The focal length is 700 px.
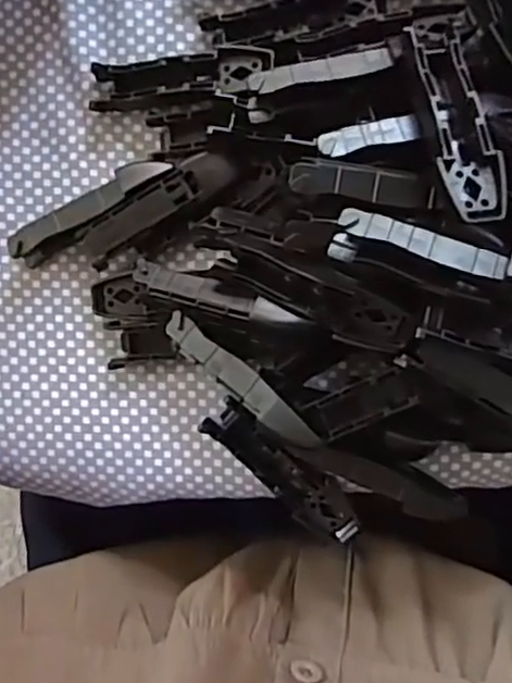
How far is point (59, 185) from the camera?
0.275 metres

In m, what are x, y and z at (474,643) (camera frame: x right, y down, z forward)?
(0.085, 0.119, 0.280)

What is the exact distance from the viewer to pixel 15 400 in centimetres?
27.7

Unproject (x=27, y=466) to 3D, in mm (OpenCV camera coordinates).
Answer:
(-93, 51, 280)

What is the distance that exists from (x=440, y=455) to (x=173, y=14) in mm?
198

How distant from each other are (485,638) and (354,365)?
12.0cm

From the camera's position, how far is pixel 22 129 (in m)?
0.277

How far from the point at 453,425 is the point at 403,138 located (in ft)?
0.350

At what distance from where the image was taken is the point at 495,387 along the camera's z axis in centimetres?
23.0

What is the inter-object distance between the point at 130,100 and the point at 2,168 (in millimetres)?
60

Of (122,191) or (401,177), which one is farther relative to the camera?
(122,191)

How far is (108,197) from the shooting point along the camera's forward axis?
0.850 ft

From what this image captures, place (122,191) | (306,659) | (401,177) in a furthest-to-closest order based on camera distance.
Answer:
(306,659) > (122,191) > (401,177)

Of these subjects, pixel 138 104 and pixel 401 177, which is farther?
pixel 138 104

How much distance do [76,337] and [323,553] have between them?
150 mm

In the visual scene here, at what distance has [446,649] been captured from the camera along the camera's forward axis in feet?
0.918

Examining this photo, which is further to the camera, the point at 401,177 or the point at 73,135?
the point at 73,135

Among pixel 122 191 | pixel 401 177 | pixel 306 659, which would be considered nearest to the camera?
pixel 401 177

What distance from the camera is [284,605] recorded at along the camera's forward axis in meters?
0.302

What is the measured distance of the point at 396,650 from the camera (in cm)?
28.4

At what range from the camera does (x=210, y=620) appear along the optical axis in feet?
0.902

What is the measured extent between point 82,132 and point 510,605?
0.259 meters

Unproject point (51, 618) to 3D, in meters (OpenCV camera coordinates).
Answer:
(-0.078, 0.105, 0.261)
